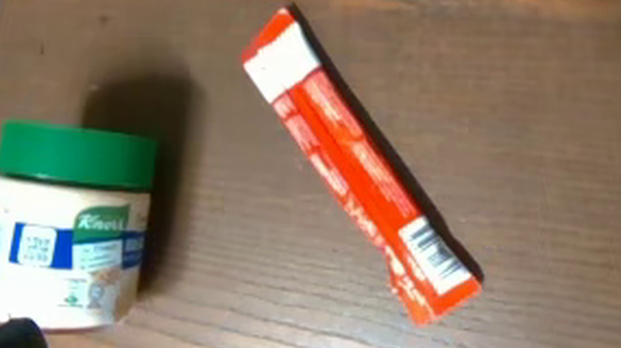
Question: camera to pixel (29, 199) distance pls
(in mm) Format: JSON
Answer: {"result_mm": 300}

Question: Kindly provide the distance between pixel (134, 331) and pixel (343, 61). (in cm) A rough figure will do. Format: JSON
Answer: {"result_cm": 16}

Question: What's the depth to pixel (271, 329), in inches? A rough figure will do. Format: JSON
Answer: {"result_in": 13}

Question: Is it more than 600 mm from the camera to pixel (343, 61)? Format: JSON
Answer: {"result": false}

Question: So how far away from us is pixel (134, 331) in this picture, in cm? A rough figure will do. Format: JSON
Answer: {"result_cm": 36}

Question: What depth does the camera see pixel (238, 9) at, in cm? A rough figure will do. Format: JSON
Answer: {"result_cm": 35}

